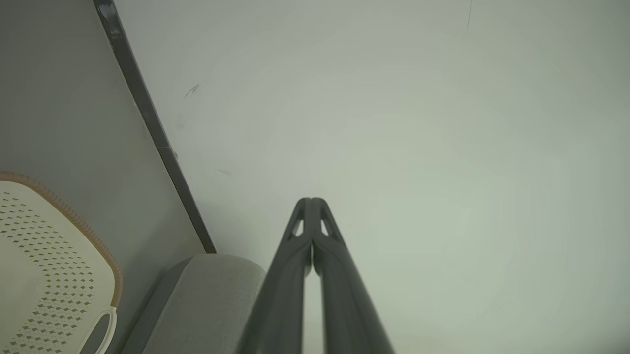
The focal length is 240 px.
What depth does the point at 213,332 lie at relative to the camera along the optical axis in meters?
0.589

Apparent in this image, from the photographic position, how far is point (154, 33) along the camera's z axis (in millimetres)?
606

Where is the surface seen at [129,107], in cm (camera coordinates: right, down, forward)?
(-55.4, -24.2, 69.4)

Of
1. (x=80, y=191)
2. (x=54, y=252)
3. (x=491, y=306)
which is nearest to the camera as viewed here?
(x=54, y=252)

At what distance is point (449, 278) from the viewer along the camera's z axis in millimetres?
1048

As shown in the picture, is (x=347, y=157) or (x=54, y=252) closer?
(x=54, y=252)

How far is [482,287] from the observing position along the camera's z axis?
107.3 centimetres

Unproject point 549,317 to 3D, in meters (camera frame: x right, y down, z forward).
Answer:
(1.166, 0.643, 1.111)

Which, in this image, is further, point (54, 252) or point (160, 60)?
point (160, 60)

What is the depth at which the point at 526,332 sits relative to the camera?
1179 millimetres

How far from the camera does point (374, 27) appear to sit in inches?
23.86

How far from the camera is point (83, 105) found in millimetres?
549

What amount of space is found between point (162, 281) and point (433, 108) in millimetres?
1016

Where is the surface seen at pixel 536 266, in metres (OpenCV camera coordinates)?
(0.975, 0.345, 1.001)

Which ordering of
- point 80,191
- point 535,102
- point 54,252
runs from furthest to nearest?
point 535,102 > point 80,191 > point 54,252

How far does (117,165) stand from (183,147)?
18.5 cm

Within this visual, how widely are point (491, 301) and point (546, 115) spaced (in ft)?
3.036

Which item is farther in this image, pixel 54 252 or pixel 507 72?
pixel 507 72

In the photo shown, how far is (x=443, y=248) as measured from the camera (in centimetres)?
95.5

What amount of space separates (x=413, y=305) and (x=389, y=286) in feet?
0.642

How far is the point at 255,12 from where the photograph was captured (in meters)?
0.588

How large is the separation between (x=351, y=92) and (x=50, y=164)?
2.399 ft

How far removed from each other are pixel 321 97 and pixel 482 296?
1183mm
